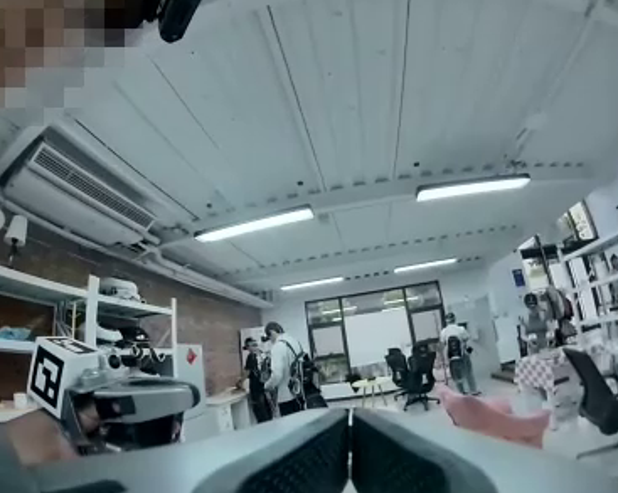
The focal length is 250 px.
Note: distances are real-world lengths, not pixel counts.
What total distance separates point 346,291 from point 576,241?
19.326 feet

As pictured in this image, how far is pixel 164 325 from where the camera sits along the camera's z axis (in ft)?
8.782

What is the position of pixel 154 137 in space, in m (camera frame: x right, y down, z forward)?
(-1.103, -0.790, 1.686)

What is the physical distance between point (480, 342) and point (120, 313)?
17.913ft

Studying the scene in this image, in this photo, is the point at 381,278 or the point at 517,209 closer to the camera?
the point at 517,209

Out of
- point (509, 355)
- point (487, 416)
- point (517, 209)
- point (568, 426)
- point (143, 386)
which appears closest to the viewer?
point (143, 386)

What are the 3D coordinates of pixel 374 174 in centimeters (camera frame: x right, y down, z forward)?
(59.2, -68.4, 230.0)

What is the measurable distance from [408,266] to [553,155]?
271.0 cm

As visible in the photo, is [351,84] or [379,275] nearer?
[351,84]

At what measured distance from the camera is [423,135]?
184.8 centimetres

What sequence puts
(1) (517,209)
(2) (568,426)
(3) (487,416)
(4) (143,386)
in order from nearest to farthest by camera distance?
1. (4) (143,386)
2. (3) (487,416)
3. (2) (568,426)
4. (1) (517,209)

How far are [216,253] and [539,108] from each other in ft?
12.749

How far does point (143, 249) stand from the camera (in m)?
2.556

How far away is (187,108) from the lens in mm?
1538

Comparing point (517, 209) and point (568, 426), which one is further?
point (517, 209)

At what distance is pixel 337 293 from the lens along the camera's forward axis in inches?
183.16

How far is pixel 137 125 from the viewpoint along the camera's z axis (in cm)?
156.3

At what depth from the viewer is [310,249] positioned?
3905 mm

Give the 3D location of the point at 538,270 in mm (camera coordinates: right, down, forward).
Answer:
(5012, 356, 4257)

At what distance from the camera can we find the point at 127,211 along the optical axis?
6.612ft

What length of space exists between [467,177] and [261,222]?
2051 mm

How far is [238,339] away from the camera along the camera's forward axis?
4.697m

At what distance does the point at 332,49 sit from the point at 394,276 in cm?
394.9
